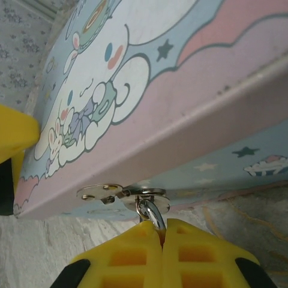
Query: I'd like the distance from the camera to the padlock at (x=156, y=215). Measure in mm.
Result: ~89 mm
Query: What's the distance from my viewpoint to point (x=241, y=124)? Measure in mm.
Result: ~49 mm
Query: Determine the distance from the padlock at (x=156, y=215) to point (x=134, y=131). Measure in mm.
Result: ~40 mm
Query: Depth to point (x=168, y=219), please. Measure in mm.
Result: ~91 mm
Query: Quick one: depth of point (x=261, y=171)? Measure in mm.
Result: ~81 mm
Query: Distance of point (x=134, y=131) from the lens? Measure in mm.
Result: ~63 mm
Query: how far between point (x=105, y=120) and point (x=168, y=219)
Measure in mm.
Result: ~45 mm
